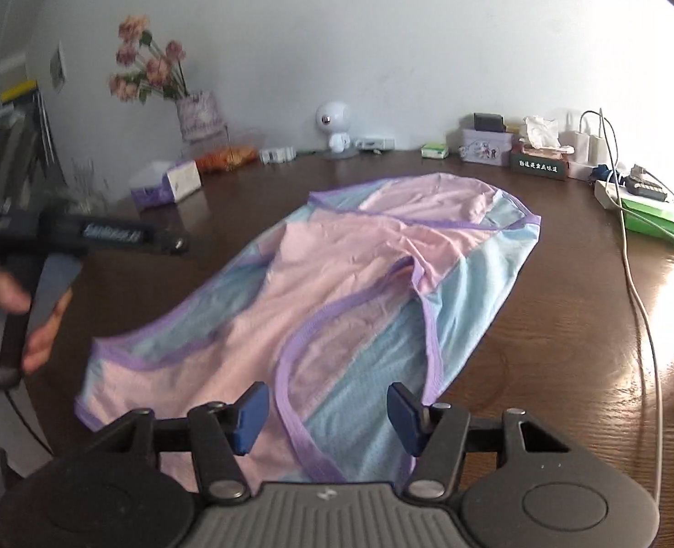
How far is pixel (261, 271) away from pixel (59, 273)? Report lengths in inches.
8.1

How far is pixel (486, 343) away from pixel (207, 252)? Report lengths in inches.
13.6

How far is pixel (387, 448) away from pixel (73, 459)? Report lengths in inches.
6.0

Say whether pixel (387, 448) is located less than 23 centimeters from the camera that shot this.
Yes

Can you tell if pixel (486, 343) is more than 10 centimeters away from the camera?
Yes

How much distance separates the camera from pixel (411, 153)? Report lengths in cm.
73.8

